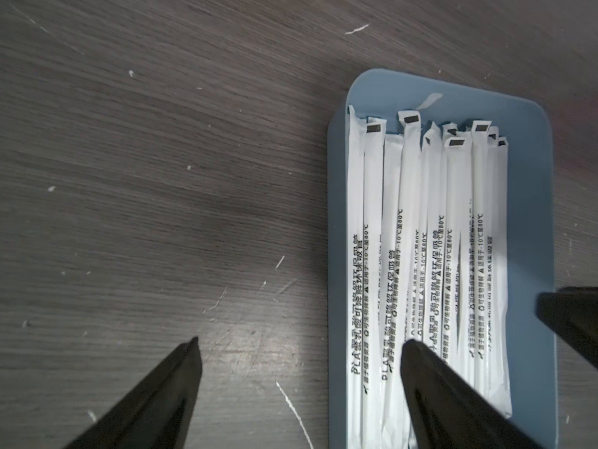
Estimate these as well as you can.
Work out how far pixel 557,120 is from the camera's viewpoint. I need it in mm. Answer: 278mm.
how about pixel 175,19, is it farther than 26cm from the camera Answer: No.
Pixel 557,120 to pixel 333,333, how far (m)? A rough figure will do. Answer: 0.33m.
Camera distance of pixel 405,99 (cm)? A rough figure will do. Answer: 18cm.
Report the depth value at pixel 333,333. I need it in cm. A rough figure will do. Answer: 17cm.
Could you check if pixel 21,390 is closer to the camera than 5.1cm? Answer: No.
